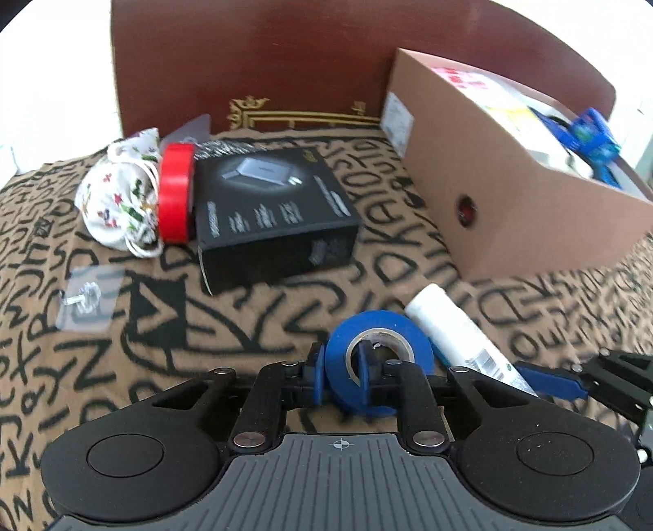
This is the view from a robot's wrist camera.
the floral cloth located at <118, 196> range from camera: 6.2 inches
the cardboard box located at <510, 196> depth: 6.6 inches
sensor-to-red tape located at <176, 192> distance: 6.4 inches
the dark red headboard located at <286, 61> depth (from camera): 11.5 inches
greater camera distance (point <418, 61>, the blanket located at <163, 347>): Point <418, 61>
distance camera to the backing sheet located at <88, 298>: 6.4 inches
measured depth of the black box located at <274, 213>: 6.9 inches
point <427, 433> depth (from camera): 2.4 inches
